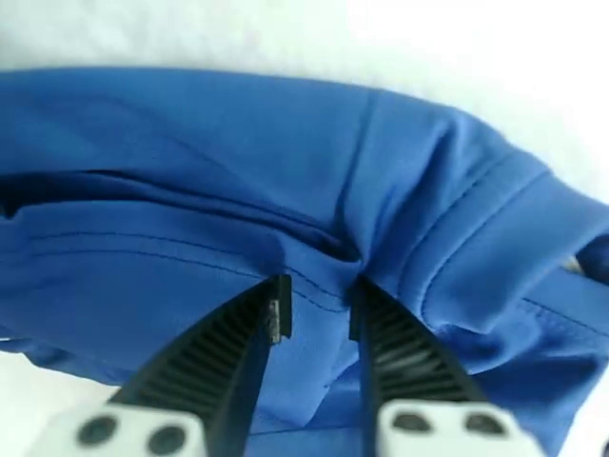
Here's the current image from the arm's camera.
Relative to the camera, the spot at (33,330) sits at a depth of 0.146m.
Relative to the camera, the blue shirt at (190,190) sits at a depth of 0.129m.
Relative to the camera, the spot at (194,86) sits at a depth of 0.110m.
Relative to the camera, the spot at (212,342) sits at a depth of 0.100m.
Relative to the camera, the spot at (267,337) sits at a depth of 0.118m.
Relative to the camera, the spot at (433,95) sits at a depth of 0.112m.
